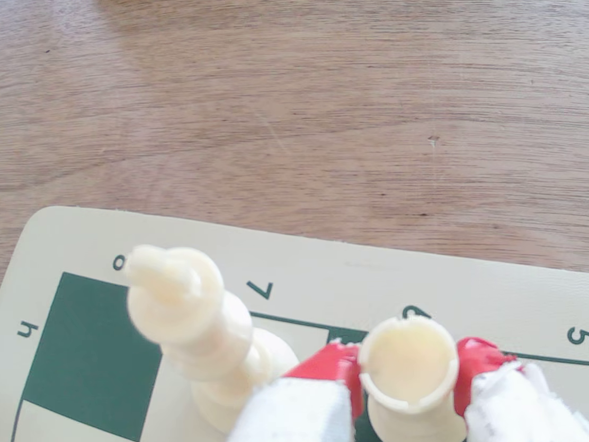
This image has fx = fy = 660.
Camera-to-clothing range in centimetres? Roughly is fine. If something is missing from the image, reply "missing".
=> missing
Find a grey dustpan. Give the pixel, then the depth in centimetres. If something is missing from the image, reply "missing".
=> missing
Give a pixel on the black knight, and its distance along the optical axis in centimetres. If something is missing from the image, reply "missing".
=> missing
